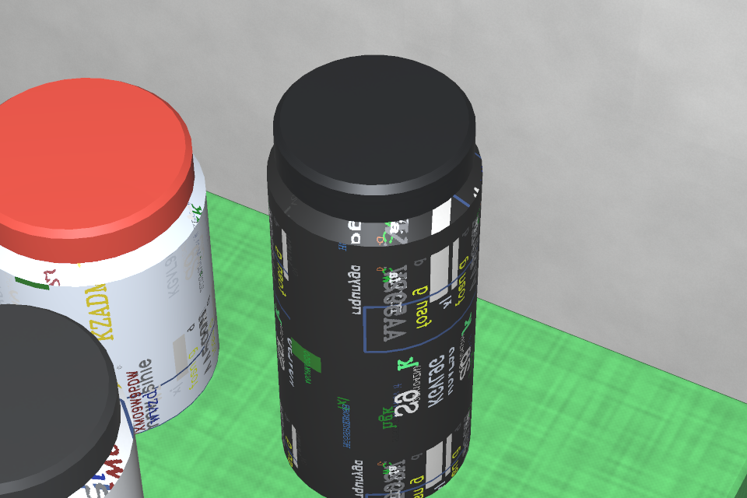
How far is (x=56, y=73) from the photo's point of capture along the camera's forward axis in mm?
1120

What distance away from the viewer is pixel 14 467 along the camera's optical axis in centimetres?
55.6

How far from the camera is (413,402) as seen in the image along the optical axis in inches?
25.82

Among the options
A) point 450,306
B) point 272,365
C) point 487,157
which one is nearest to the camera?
point 450,306

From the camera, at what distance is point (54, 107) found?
68.2 centimetres

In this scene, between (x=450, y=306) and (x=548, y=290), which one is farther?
(x=548, y=290)

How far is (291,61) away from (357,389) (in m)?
0.398

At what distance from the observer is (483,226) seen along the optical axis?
103.3 cm

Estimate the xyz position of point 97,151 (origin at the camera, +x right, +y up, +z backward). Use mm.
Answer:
(-86, 30, -668)

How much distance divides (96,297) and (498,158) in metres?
0.369

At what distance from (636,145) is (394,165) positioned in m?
0.369

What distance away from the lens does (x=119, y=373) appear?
68.9 centimetres

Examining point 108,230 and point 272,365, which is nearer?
point 108,230

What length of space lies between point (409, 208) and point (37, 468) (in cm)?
12.5

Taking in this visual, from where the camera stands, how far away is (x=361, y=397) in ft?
2.136

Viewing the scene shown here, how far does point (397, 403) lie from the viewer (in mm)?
654

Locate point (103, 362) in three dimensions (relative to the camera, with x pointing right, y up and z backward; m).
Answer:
(-0.073, -0.031, -0.580)

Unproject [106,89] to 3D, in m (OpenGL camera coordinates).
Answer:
(-0.086, 0.051, -0.688)

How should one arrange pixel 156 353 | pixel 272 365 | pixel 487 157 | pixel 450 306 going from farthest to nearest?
1. pixel 487 157
2. pixel 272 365
3. pixel 156 353
4. pixel 450 306

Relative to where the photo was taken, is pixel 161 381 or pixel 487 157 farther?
pixel 487 157

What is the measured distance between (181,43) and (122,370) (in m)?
0.391

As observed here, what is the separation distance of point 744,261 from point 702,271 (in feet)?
0.081

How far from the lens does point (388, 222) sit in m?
0.598
